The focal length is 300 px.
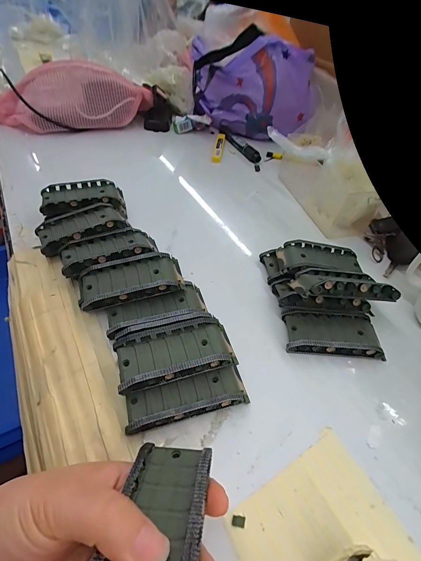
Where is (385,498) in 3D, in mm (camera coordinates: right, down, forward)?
(125, 156, 212)

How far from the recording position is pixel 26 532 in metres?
0.132

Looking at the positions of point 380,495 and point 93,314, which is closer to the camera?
point 380,495

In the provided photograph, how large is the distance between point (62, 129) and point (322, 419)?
2.024ft

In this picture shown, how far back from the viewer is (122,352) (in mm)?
247

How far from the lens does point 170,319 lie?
0.277 m

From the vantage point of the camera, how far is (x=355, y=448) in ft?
0.762

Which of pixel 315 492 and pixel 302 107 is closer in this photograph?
pixel 315 492

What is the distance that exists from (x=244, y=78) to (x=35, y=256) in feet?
1.582

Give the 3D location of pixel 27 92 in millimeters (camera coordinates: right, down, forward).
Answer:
(-385, -396, 625)

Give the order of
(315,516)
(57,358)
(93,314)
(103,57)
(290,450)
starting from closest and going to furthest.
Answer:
(315,516) < (290,450) < (57,358) < (93,314) < (103,57)

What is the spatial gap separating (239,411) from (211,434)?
29 mm

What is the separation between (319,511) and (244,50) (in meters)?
0.640

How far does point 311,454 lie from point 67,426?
7.22 inches

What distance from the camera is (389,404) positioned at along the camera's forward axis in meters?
0.259

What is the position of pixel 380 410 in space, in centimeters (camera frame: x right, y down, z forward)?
(14.6, 11.2, 25.5)

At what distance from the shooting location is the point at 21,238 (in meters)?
0.360

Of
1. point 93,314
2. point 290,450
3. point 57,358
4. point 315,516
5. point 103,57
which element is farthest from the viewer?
point 103,57

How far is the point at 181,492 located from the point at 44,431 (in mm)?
123

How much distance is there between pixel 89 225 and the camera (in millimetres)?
330

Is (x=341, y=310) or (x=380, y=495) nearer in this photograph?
(x=380, y=495)

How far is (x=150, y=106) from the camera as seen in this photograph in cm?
60.4

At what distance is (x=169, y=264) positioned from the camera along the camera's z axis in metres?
0.310
